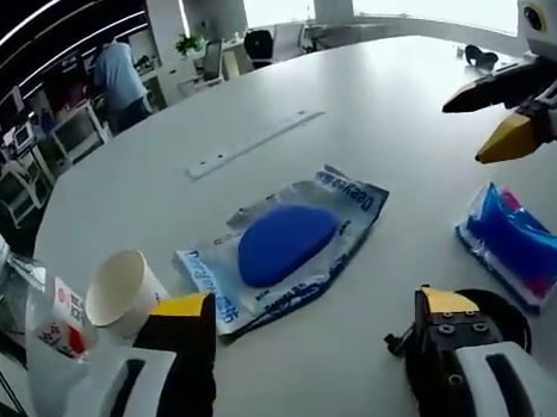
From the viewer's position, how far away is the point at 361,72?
0.675 m

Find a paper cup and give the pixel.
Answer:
[124, 290]

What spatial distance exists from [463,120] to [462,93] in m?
0.267

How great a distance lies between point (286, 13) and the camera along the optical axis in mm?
2774

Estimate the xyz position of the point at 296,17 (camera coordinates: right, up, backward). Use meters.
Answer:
(0.170, 2.576, -2.701)

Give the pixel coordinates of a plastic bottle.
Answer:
(53, 315)

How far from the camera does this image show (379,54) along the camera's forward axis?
85.3 cm

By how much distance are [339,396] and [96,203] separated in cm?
53.7

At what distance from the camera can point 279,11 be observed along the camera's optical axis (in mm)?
2836

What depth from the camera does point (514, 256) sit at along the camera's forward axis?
161mm

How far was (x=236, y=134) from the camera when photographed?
1.607 ft

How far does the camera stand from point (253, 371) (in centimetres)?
17.5

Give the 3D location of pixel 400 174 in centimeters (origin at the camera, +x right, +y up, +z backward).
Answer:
(15.9, 4.3, -30.2)

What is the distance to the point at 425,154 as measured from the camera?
32.0cm

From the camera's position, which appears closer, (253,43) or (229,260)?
(229,260)

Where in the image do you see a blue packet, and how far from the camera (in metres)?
[512,253], 0.164 metres

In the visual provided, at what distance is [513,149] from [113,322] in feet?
0.983

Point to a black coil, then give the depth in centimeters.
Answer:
(497,315), 13.7 centimeters

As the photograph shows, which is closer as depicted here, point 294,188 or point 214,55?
point 294,188

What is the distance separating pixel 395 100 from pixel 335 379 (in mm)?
531

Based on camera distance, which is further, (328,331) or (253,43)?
(253,43)

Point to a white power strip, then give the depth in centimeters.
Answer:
(253, 142), 44.9 centimeters
